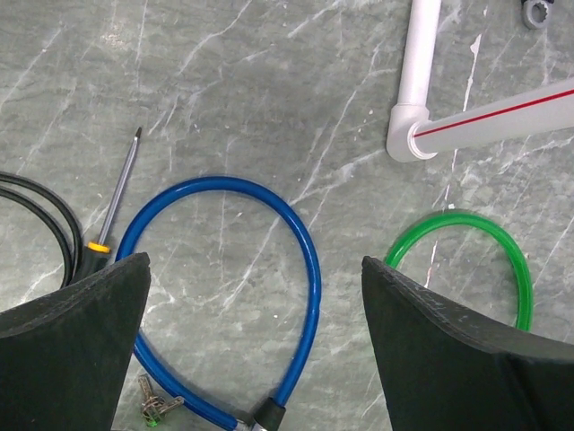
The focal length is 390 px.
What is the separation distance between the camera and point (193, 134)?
0.325 meters

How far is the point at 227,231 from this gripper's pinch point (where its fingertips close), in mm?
193

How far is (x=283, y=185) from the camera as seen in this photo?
0.350 m

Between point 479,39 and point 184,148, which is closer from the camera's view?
point 184,148

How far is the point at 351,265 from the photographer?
0.372m

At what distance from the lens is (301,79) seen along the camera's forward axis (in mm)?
349

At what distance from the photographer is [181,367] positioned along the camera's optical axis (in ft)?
1.091

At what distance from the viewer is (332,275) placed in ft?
1.205

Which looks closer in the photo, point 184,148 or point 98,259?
point 98,259

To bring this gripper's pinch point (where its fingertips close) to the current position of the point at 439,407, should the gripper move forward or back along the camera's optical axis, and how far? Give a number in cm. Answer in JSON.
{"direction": "back", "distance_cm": 6.6}

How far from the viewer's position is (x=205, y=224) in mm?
332

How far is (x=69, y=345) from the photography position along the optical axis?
89 millimetres

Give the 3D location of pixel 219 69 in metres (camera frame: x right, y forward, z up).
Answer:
(-0.058, 0.328, 0.124)

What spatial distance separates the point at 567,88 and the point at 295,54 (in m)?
0.215

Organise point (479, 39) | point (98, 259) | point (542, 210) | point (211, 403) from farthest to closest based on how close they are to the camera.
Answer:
point (542, 210)
point (479, 39)
point (211, 403)
point (98, 259)

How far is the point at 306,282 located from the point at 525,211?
0.257 meters

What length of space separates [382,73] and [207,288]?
257 millimetres

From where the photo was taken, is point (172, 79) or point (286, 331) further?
point (286, 331)

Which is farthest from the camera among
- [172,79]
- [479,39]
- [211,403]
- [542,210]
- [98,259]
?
[542,210]

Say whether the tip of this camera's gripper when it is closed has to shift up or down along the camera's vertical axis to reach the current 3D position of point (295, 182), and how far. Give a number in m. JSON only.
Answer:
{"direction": "up", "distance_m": 0.048}

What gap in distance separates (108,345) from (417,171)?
1.114ft

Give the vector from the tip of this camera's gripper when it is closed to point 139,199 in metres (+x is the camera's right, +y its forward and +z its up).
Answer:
(-0.110, 0.167, 0.031)

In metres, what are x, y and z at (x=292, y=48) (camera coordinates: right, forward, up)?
(0.005, 0.345, 0.148)

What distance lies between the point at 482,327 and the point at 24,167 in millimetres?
327

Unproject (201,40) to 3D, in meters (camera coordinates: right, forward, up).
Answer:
(-0.072, 0.323, 0.147)

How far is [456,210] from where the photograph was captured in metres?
0.402

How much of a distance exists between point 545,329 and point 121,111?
1.620 feet
